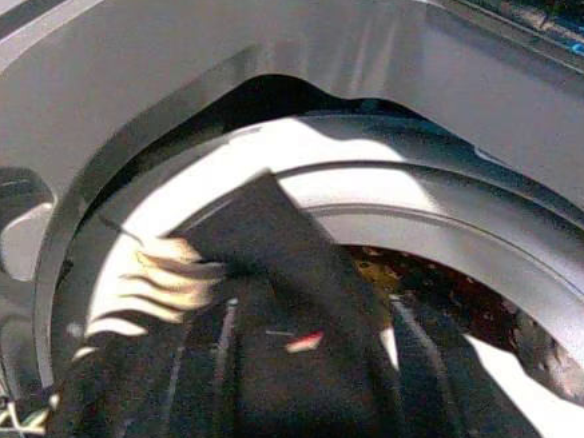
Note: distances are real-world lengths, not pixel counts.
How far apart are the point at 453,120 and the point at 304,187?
107mm

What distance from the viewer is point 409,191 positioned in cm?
38.5

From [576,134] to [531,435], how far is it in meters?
0.238

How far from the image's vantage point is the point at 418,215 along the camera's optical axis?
0.389 m

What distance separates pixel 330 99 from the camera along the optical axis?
0.374 meters

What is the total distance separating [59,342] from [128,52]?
14.5cm

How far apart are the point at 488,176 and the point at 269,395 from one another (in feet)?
0.954

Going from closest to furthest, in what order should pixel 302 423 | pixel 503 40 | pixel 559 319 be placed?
pixel 302 423 < pixel 503 40 < pixel 559 319

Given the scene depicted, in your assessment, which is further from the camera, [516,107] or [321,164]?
[321,164]

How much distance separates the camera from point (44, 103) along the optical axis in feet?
0.750

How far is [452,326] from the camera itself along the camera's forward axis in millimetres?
96

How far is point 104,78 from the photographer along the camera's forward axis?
0.818 feet

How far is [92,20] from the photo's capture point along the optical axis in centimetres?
23.5

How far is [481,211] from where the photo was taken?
1.238 feet

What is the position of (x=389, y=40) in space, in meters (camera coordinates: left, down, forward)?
(-0.054, -0.099, 0.312)

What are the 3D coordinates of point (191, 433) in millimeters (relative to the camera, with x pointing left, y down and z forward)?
(13, 29, 71)

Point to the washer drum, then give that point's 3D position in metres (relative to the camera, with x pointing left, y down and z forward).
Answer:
(577,277), at (-0.180, 0.037, 0.352)

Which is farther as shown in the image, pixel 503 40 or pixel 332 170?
pixel 332 170
